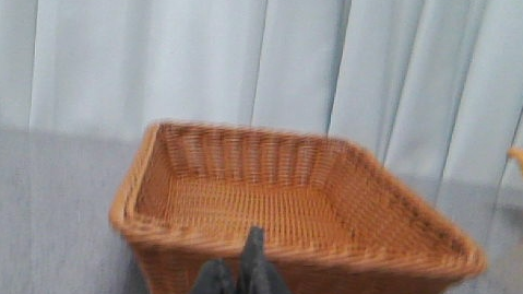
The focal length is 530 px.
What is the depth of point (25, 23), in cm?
72.9
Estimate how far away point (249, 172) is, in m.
0.63
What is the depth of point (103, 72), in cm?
75.9
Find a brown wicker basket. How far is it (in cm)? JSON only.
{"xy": [365, 254], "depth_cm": 31.8}
